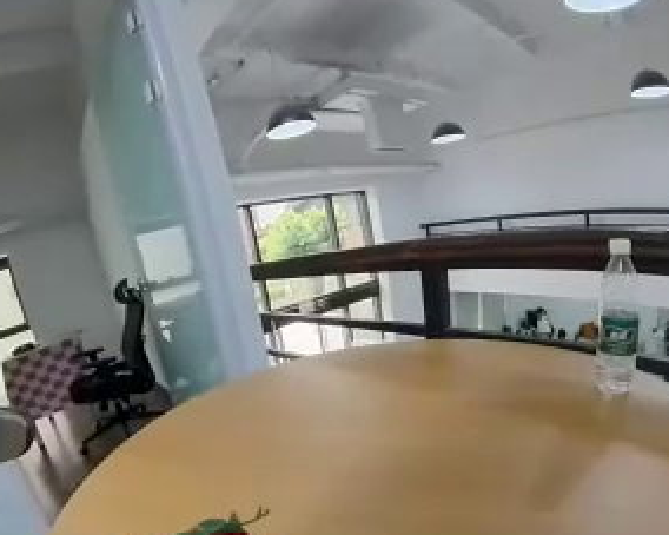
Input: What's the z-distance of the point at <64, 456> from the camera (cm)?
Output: Around 178.1 cm.
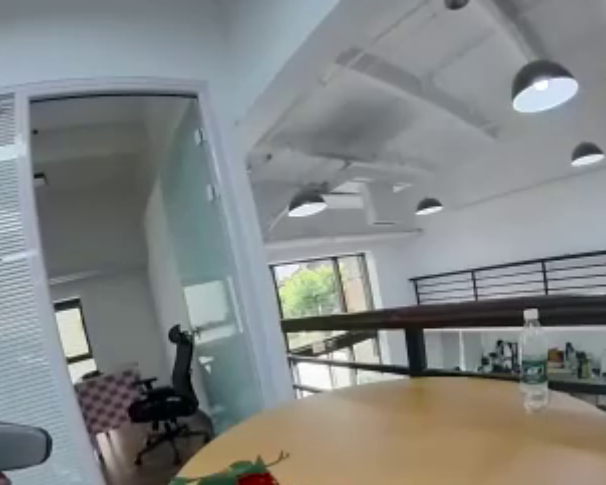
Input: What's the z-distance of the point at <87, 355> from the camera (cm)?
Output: Around 327.5 cm.
